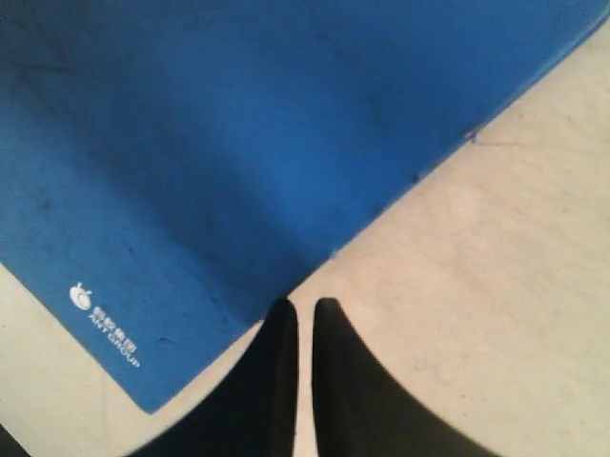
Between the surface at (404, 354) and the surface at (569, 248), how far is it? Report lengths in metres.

It comes to 0.052 metres.

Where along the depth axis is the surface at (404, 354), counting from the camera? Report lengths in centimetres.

13.0 centimetres or so.

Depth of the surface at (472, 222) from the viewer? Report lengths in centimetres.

It's 10.8 centimetres away.

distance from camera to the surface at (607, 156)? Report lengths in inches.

Looks like 3.6 inches.

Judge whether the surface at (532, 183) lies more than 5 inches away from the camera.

No

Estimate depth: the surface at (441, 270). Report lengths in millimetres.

About 116 millimetres from the camera.

